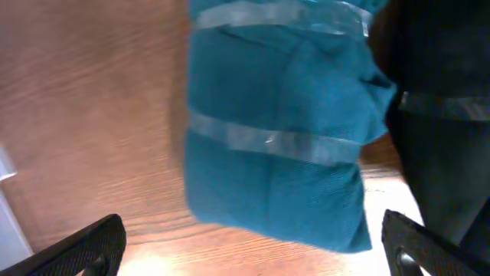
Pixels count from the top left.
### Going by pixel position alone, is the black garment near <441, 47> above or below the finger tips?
above

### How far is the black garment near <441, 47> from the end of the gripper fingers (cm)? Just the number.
13.8

